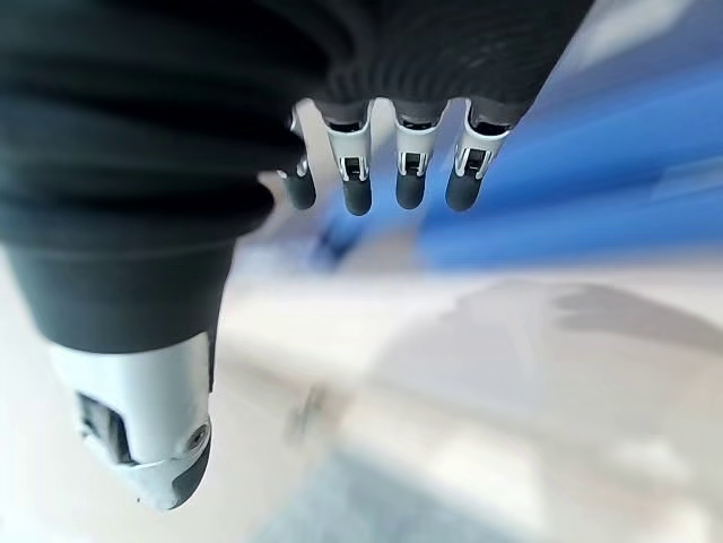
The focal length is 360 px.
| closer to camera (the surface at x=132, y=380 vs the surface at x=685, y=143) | The surface at x=132, y=380. |
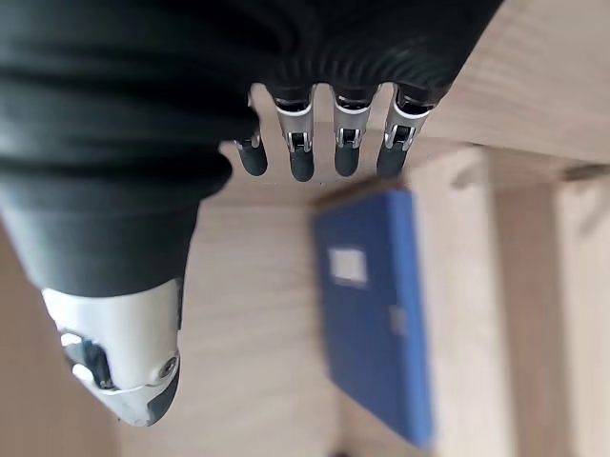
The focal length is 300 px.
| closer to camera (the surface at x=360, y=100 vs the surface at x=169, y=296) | The surface at x=169, y=296. |
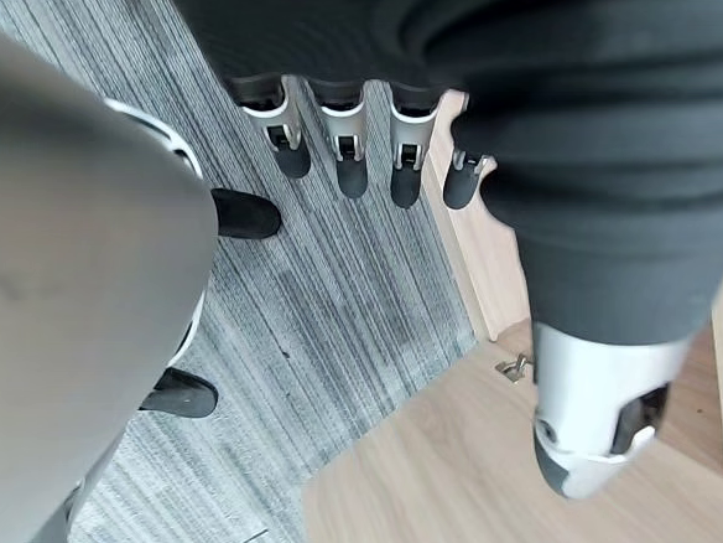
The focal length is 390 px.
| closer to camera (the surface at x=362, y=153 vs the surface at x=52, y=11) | The surface at x=362, y=153. |
